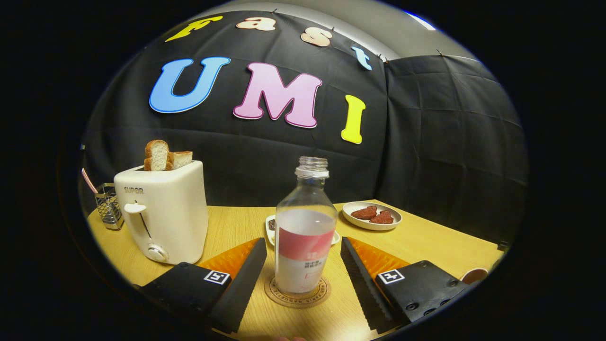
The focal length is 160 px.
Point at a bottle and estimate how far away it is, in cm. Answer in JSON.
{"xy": [306, 227], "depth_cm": 12.5}
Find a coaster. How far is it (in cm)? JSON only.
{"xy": [297, 292], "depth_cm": 14.3}
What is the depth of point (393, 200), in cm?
92.7
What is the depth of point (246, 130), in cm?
47.3
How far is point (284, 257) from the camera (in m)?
0.136
